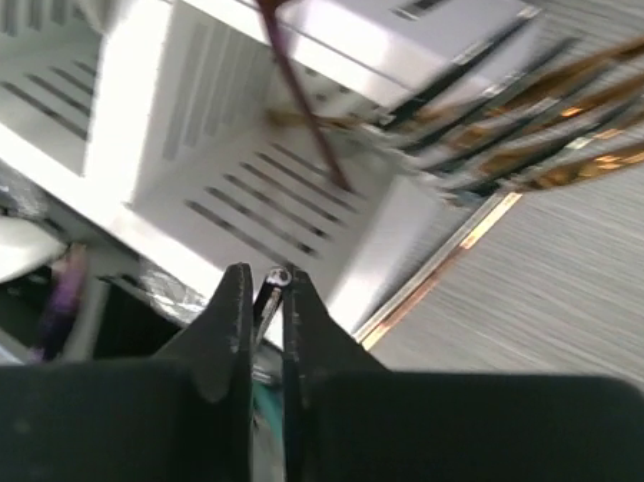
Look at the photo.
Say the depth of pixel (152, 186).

approximately 190 millimeters

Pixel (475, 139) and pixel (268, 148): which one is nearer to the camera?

pixel (475, 139)

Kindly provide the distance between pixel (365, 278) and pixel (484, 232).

approximately 139 millimeters

